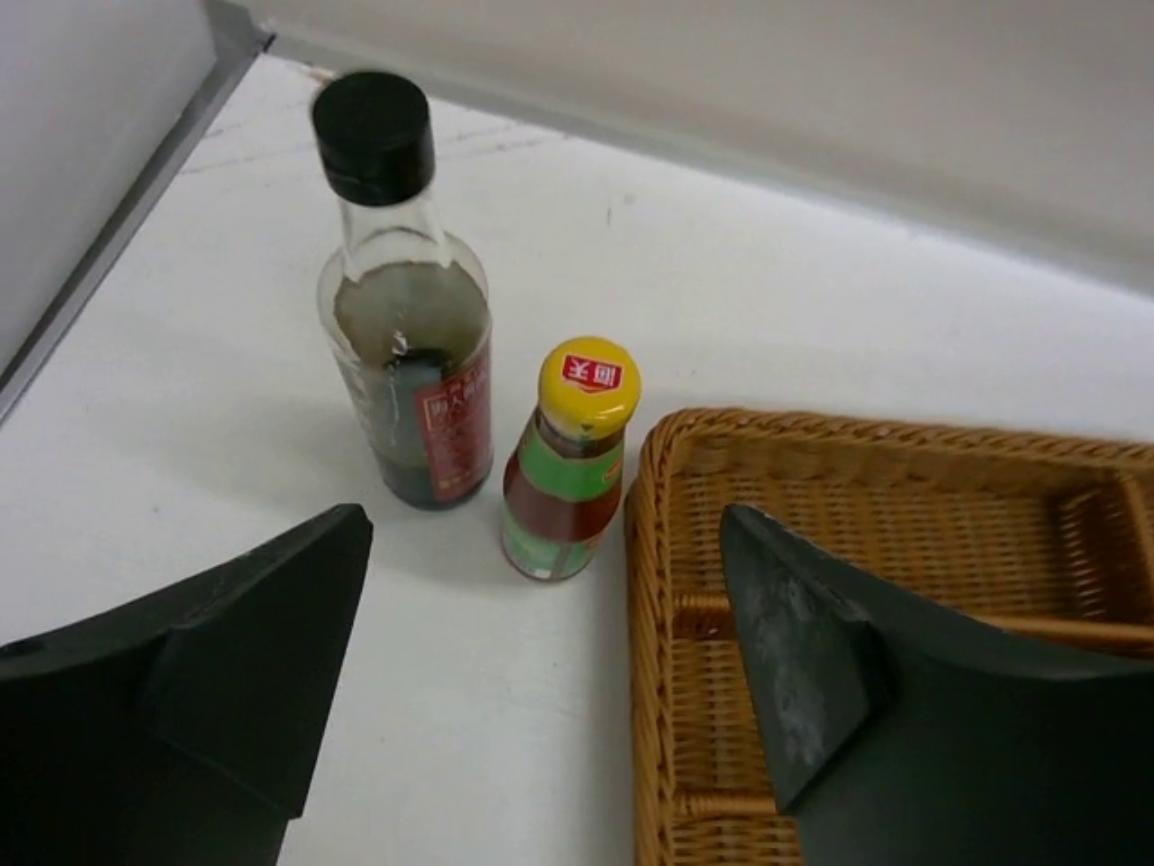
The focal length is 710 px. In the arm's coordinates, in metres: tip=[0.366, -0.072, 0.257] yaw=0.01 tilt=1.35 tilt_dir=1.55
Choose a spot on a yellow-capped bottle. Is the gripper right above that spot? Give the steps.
Yellow-capped bottle: pixel (563, 469)
Where the gripper would land: (493, 682)
Offset right in the picture: about 0.017 m
Offset up in the picture: about 0.052 m
Picture right, in the arm's axes = (cos(yaw), sin(yaw)) = (cos(0.01), sin(0.01)) = (1.000, 0.010)
Picture up, in the arm's axes = (-sin(yaw), cos(yaw)) = (-0.010, 1.000)
Move = offset right * picture right + offset up * picture up = 0.017 * (1.000, 0.010) + 0.052 * (-0.010, 1.000) = (0.016, 0.052) m
New position = tip + move = (0.366, -0.072) + (0.016, 0.052) = (0.382, -0.020) m
Distance to move = sqrt(0.016^2 + 0.052^2) = 0.054 m
Lined up (within 0.02 m)? 0.054 >= 0.02, so no
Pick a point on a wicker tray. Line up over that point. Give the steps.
Wicker tray: pixel (1019, 531)
Where the gripper would land: (493, 682)
Offset right in the picture: about 0.311 m
Offset up in the picture: about 0.088 m
Picture right, in the arm's axes = (cos(yaw), sin(yaw)) = (cos(0.01), sin(0.01)) = (1.000, 0.010)
Picture up, in the arm's axes = (-sin(yaw), cos(yaw)) = (-0.010, 1.000)
Move = offset right * picture right + offset up * picture up = 0.311 * (1.000, 0.010) + 0.088 * (-0.010, 1.000) = (0.310, 0.091) m
New position = tip + move = (0.366, -0.072) + (0.310, 0.091) = (0.676, 0.019) m
Distance to move = sqrt(0.310^2 + 0.091^2) = 0.323 m
Lined up to begin with (within 0.02 m)? 0.323 >= 0.02, so no
